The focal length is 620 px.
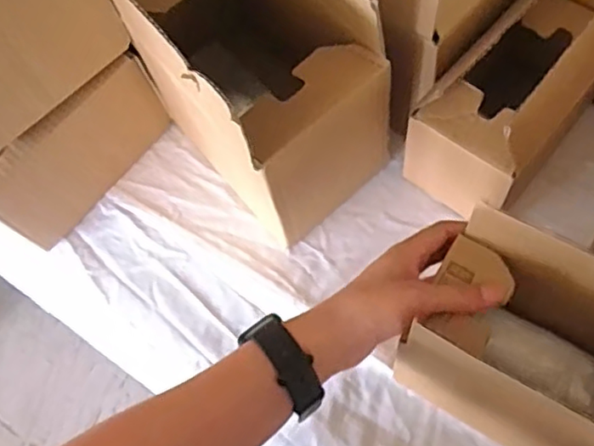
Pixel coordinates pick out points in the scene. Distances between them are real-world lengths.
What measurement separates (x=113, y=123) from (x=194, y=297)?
0.573 feet

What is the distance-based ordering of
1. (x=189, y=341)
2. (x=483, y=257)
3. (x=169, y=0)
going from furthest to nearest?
1. (x=189, y=341)
2. (x=169, y=0)
3. (x=483, y=257)

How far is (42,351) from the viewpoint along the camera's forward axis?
1.18 m

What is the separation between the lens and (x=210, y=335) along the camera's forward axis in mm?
551

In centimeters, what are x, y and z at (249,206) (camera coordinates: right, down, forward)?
(-4.4, -1.6, 57.8)

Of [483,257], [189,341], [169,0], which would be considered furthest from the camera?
[189,341]

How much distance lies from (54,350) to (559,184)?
0.96 m

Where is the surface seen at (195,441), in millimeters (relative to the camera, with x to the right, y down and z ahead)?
(-57, 122, 362)

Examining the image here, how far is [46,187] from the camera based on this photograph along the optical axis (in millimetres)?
540

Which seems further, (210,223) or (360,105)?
(210,223)

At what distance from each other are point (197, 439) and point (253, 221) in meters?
0.25

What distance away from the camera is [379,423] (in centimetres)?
50.8

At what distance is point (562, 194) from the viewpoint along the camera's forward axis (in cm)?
56.6

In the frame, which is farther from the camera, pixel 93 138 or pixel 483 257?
pixel 93 138

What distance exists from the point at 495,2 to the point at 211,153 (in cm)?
29.4

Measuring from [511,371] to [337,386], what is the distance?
0.14 meters

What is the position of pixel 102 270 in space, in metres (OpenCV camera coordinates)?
(-0.180, 0.043, 0.583)

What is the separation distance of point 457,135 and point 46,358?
0.96m

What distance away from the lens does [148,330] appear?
56.8cm

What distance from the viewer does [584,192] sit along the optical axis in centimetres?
56.5

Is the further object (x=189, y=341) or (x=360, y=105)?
(x=189, y=341)

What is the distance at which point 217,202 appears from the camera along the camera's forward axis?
0.60 metres

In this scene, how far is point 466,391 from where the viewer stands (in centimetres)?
40.1
